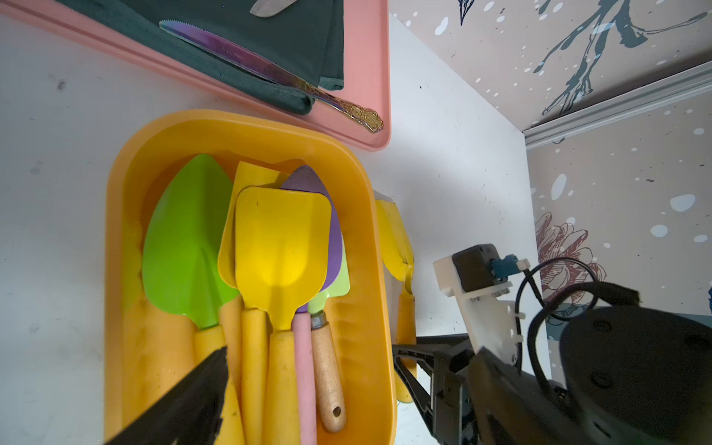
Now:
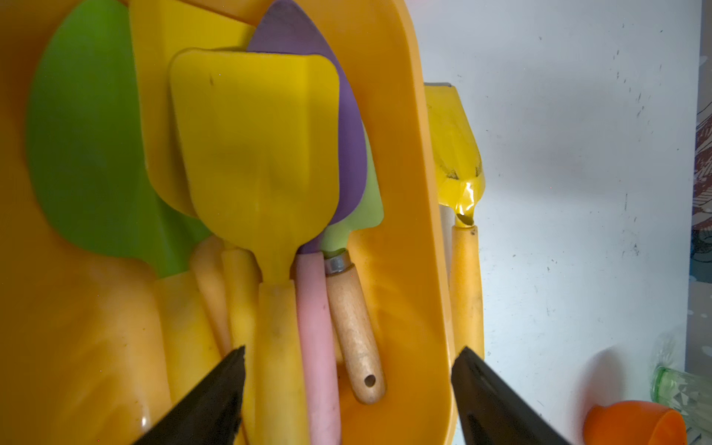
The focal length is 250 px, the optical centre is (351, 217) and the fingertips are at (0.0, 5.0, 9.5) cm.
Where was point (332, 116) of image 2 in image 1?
[328, 228]
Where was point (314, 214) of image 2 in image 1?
[308, 286]
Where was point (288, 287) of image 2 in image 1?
[291, 335]
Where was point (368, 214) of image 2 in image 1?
[340, 286]
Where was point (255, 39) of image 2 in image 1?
[286, 183]
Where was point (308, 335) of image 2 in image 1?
[300, 372]
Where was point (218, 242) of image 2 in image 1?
[241, 305]
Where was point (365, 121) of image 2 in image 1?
[342, 230]
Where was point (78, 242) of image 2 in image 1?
[156, 303]
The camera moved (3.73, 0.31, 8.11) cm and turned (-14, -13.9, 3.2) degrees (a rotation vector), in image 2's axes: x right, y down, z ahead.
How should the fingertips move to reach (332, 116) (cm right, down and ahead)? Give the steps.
In image 1: (328, 228)
Lens distortion: small
With the camera's turn undone = (328, 228) rotated by (14, 13.9, -3.2) degrees = (388, 165)
Parallax in x = 388 - 332 = 56 px
Pixels from centre = 388 - 351 = 37 px
Depth = (focal length * move right - pixels from centre * move ahead) / parallax = (250 * 3.73 - 37 * 8.11) / 56 = (932.5 - 300.07) / 56 = 632.43 / 56 = 11.3 cm
Right of the camera ~ -0.9 cm
Down from the camera ~ -4.3 cm
Offset = (right, down, depth) - fingertips = (-0.9, -4.3, 11.3) - (0.0, 5.0, 9.5) = (-0.9, -9.3, 1.8) cm
If I closed now, would that point be between the fingertips? no
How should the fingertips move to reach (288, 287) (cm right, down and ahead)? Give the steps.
In image 1: (291, 335)
Lens distortion: small
With the camera's turn undone = (291, 335) rotated by (14, 13.9, -3.2) degrees = (360, 266)
Parallax in x = 360 - 288 = 72 px
Pixels from centre = 360 - 351 = 9 px
Depth = (focal length * move right - pixels from centre * move ahead) / parallax = (250 * 3.73 - 9 * 8.11) / 72 = (932.5 - 72.99) / 72 = 859.51 / 72 = 11.9 cm
Right of the camera ~ -3.0 cm
Down from the camera ~ 3.1 cm
Offset = (right, down, depth) - fingertips = (-3.0, 3.1, 11.9) - (0.0, 5.0, 9.5) = (-3.0, -1.9, 2.4) cm
If I closed now, would that point be between the fingertips? no
